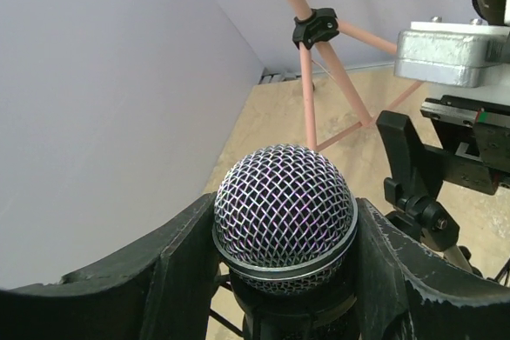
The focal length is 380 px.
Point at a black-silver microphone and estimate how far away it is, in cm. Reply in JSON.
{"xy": [285, 202], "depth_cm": 12.2}
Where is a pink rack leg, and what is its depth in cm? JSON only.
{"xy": [305, 58], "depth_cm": 46.5}
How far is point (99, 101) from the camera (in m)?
0.611
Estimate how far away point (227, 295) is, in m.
0.602
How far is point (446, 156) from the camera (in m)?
0.254
